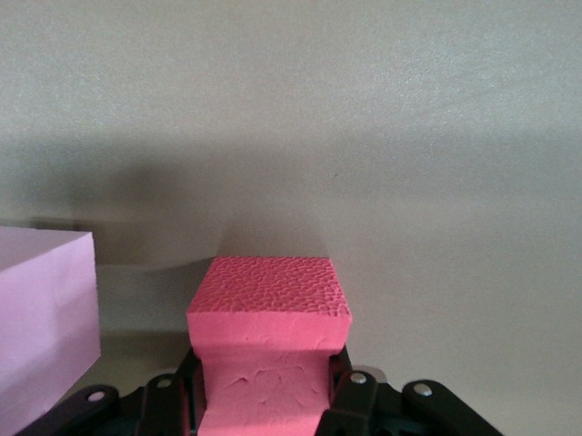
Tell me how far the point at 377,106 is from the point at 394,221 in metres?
0.057

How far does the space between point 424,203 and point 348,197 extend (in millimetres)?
39

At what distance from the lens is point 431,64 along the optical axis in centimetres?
16.3

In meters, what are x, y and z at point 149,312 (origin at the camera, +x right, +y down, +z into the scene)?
(-0.077, 0.049, 0.187)

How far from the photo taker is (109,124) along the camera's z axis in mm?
163

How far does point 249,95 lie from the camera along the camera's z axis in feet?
0.534

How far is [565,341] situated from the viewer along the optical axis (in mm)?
204

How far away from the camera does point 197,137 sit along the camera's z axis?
166mm

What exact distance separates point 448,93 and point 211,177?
0.121 meters

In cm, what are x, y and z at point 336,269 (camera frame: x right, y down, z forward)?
(2.3, 2.6, 18.6)

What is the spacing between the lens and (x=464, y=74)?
165 millimetres

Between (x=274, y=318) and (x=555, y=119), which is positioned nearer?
(x=274, y=318)

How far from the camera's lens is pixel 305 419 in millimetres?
130

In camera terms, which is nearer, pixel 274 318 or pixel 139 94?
pixel 274 318

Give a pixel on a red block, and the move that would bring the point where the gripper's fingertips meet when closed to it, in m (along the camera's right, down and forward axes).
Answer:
[269,317], offset (0.003, -0.026, -0.042)

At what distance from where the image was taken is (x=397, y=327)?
0.644 feet

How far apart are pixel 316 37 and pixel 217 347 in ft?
0.450

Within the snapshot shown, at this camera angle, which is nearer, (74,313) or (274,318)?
(274,318)
